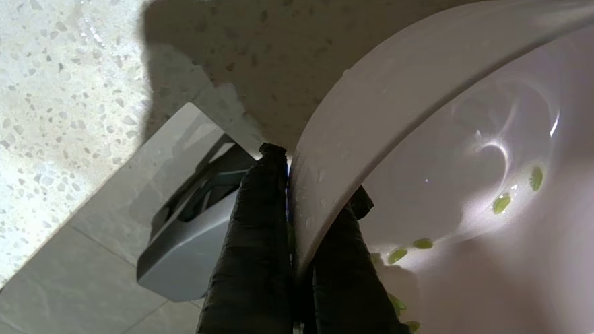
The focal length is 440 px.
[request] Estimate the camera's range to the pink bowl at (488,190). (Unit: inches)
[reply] About 7.0in.
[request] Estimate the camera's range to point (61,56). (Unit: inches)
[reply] About 5.5in.
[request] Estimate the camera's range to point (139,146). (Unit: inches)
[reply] About 6.3in.
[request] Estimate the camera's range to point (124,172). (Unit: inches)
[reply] About 6.6in.
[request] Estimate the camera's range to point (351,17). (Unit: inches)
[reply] About 5.6in.
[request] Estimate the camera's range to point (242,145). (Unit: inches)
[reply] About 6.5in.
